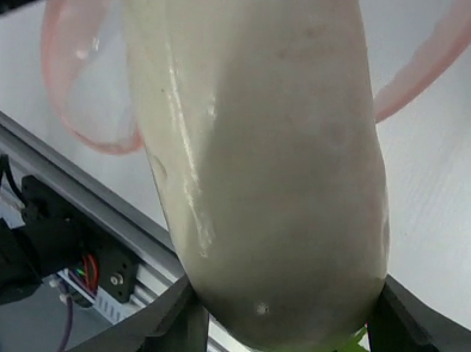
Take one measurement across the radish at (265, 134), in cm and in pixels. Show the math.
True size: about 5.1 cm
Endpoints: (147, 152), (374, 119)
Size in the image = sqrt((374 - 147)^2 + (152 - 119)^2) = 229 px
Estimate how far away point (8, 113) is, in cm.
55.8
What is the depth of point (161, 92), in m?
0.097
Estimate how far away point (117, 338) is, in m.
0.088
